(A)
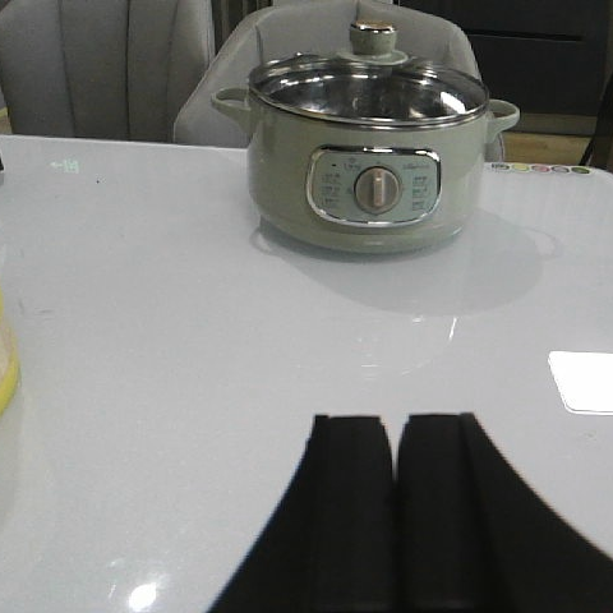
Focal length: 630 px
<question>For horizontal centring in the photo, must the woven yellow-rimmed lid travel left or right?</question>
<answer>right</answer>
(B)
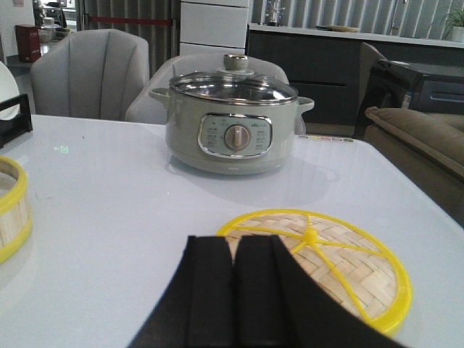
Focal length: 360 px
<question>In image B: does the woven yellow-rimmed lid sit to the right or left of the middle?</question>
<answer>right</answer>
